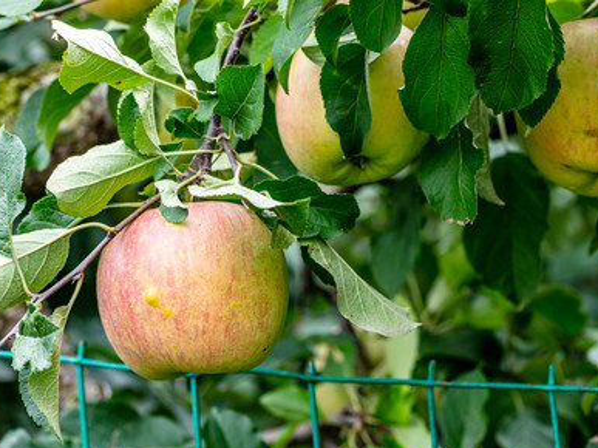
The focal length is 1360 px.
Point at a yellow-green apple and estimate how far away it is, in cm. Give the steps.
Pixel: (193, 292)
Edges: (101, 311), (286, 272)
Apparent span = sqrt((286 - 101)^2 + (311 - 272)^2) = 189 px
Physical span: about 7.8 cm
Depth = focal length * physical span / apparent span = 1360 * 7.8 / 189 = 56.1 cm
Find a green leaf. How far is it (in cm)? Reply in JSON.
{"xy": [5, 272], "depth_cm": 55.5}
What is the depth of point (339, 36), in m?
0.569
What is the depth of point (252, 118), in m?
0.561
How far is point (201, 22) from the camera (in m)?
0.683
